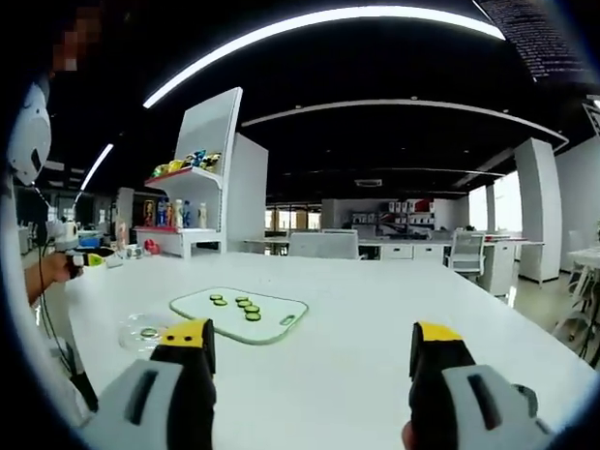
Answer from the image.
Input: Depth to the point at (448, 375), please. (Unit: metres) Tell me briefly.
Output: Roughly 0.044 meters from the viewpoint.
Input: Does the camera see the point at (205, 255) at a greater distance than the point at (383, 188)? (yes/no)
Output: No.
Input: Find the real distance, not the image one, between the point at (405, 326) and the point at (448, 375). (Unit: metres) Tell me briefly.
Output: ~0.320 meters
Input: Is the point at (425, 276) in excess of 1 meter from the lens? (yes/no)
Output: No.
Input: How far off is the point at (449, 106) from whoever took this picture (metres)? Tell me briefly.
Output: 1.887 meters or so.
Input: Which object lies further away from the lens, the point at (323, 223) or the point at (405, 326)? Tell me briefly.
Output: I think the point at (323, 223).
